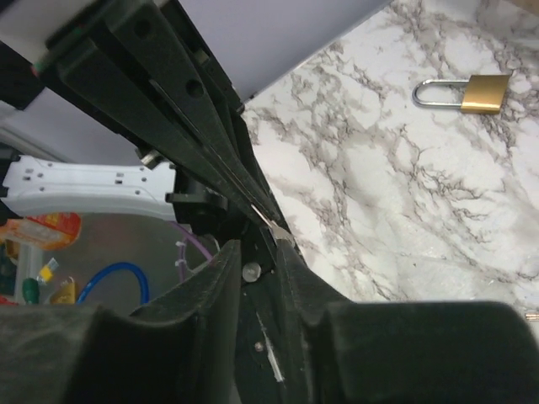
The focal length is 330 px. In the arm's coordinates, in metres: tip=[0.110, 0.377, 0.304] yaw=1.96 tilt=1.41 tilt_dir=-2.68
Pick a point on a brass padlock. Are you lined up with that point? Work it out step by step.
Brass padlock: at (485, 90)
Where the gripper would land if it went straight down: (379, 333)
Gap right in the picture ≈ 0.189 m
Gap up in the picture ≈ 0.280 m
Picture right, in the arm's axes = (cos(yaw), sin(yaw)) = (cos(1.96), sin(1.96)) = (-0.379, 0.925)
Picture up, in the arm's axes = (-sin(yaw), cos(yaw)) = (-0.925, -0.379)
Move = gap right × picture right + gap up × picture up = 0.189 × (-0.379, 0.925) + 0.280 × (-0.925, -0.379) = (-0.331, 0.069) m
Goal = tip + move = (0.110, 0.377) + (-0.331, 0.069) = (-0.221, 0.446) m
Length of the move = √((-0.331)² + 0.069²) = 0.338 m
Lined up (within 0.02 m)? 0.338 ≥ 0.02, so no
